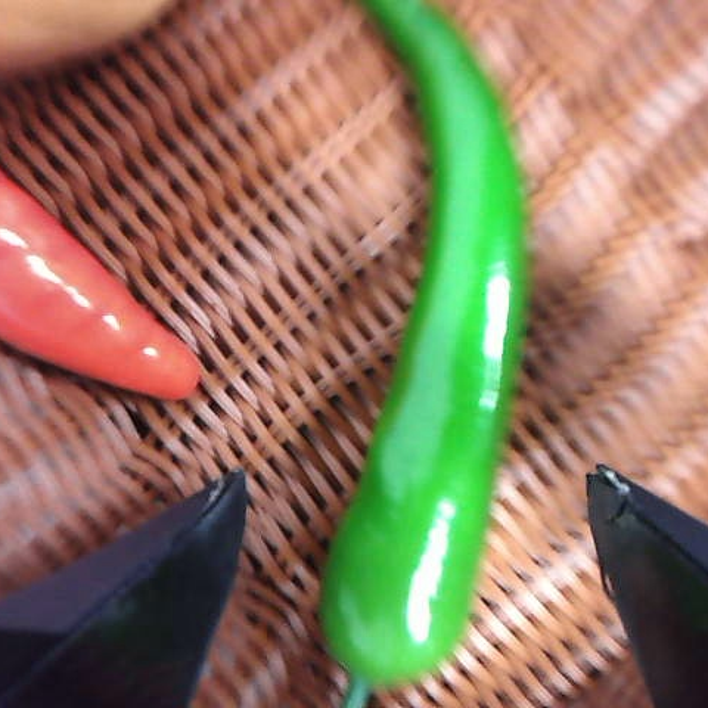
Q1. Suppose this picture is shown in an ordinary, unmirrored preview. Does the pepper at pixel <438, 384> appear on the right or left side of the carrot at pixel <39, 280>?
A1. Right

Q2. If a sheet were pulled sideways across the picture so it covered the pepper at pixel <438, 384> before the carrot at pixel <39, 280>, which side would it come from, right or left?
A2. Right

